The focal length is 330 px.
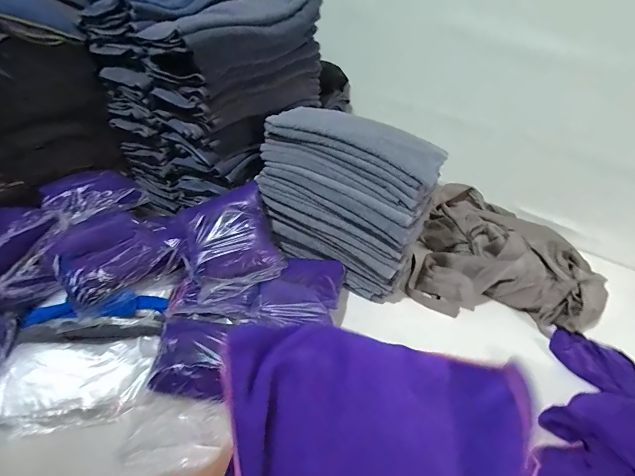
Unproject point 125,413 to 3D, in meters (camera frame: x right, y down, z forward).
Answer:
(-0.315, 0.289, 0.543)

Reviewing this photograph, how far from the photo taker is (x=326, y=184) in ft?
2.135

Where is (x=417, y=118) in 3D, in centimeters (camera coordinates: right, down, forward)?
(43.2, -51.5, 143.0)

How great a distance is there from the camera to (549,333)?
2.433 feet

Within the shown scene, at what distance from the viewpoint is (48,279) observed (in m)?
0.612

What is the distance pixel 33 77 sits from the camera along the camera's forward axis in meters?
0.675

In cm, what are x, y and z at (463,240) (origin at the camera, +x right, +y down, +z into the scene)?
(39.5, 0.6, 89.4)

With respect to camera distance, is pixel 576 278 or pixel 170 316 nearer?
pixel 170 316

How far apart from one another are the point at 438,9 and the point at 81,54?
113.4cm

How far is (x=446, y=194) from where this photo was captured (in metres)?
0.999

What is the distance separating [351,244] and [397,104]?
37.42 inches

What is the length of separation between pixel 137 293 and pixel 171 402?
21.0 cm

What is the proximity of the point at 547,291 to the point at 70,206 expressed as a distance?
1024mm

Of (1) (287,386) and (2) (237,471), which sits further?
(1) (287,386)

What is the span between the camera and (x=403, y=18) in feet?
3.831

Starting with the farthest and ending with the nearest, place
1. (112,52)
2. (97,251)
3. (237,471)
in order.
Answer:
1. (112,52)
2. (97,251)
3. (237,471)

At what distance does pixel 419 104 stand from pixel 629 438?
1250 mm

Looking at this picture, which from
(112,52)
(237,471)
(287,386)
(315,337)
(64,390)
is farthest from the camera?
(112,52)

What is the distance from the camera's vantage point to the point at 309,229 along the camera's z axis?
71.3 cm

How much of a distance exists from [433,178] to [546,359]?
47.4 centimetres

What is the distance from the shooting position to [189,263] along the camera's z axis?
687mm

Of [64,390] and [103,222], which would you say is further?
[103,222]

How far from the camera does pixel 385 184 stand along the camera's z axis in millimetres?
599
